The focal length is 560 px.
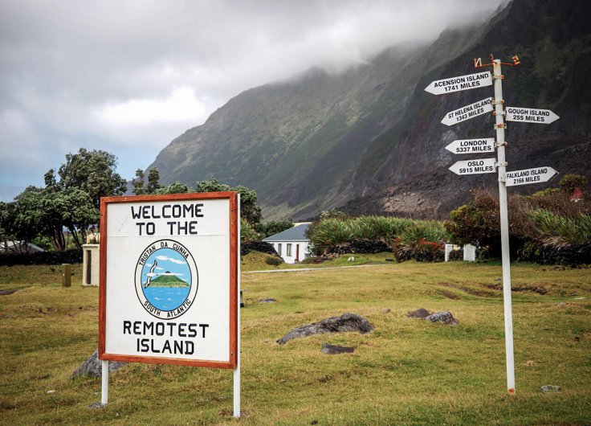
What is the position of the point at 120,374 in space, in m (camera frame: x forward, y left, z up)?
(10.53, 3.30, -3.04)

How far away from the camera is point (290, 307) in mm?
19062

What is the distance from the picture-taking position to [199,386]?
994cm

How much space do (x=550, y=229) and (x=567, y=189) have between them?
62.0 ft

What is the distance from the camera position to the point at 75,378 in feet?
34.1

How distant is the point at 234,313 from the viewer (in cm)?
761

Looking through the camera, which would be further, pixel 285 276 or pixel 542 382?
pixel 285 276

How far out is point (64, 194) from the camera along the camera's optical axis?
47531mm

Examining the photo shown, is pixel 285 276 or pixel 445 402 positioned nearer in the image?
pixel 445 402

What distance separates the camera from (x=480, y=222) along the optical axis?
32.0 metres

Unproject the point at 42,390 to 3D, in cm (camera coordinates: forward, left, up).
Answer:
(1003, 456, -318)

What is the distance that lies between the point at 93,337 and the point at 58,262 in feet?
78.6

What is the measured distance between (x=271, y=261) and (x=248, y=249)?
9.79ft

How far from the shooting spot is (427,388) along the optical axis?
8977mm

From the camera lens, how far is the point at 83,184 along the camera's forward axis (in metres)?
62.0

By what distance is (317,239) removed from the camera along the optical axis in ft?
166

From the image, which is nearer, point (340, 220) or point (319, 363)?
point (319, 363)

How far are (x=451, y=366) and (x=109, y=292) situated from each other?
6325mm

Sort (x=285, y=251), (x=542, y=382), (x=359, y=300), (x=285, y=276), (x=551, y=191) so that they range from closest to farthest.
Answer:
(x=542, y=382)
(x=359, y=300)
(x=285, y=276)
(x=551, y=191)
(x=285, y=251)

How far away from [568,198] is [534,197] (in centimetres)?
287

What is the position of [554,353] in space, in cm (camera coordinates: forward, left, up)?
(1130, -525, -284)

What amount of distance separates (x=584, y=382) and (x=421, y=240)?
32.9 metres

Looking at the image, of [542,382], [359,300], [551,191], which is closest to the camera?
[542,382]
